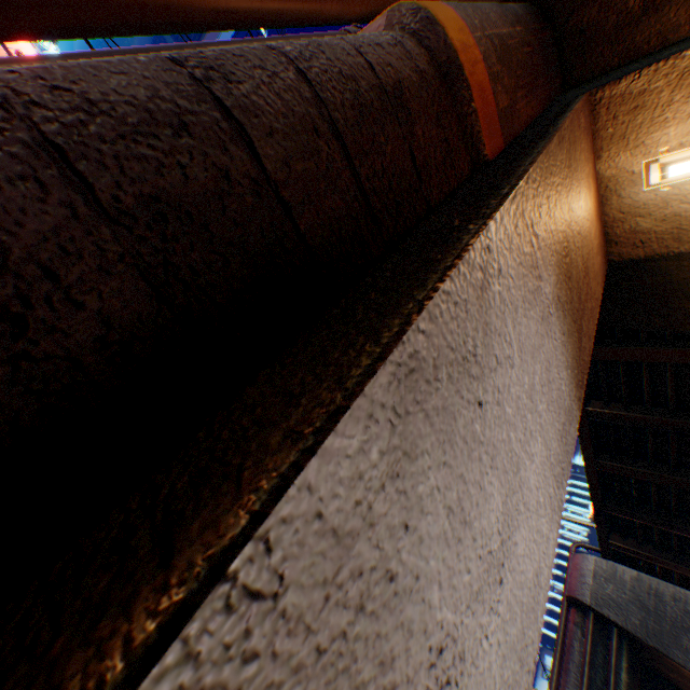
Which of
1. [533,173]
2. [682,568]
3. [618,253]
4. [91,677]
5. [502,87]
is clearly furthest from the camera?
[682,568]

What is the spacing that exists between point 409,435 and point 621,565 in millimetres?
13927

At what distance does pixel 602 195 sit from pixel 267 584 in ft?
12.8

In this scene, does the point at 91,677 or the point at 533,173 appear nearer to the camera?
the point at 91,677

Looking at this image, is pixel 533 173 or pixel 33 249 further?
pixel 533 173

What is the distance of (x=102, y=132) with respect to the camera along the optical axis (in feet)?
2.27

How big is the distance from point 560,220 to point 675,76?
5.99 feet

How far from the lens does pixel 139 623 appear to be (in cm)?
41

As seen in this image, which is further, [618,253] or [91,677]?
[618,253]

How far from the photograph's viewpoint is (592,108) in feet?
9.12

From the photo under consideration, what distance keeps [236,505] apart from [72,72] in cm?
92

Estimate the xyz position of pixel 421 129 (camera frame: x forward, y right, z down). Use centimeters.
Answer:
(155, 34, -97)

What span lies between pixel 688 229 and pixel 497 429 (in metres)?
3.25

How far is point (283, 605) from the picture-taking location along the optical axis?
47cm

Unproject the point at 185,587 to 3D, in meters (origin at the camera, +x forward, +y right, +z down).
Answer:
(0.42, -0.19, 0.30)

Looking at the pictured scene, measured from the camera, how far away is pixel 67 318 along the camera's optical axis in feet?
2.01

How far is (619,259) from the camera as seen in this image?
329 centimetres

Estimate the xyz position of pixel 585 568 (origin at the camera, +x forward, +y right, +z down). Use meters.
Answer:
(10.48, 7.32, 6.80)

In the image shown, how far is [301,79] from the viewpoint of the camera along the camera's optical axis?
1.09 meters

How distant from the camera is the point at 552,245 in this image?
171cm

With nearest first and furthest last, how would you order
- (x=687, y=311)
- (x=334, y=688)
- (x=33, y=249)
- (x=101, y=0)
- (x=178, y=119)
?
1. (x=334, y=688)
2. (x=33, y=249)
3. (x=178, y=119)
4. (x=101, y=0)
5. (x=687, y=311)

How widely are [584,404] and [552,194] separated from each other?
26.1ft

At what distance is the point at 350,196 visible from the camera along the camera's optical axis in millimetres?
1182
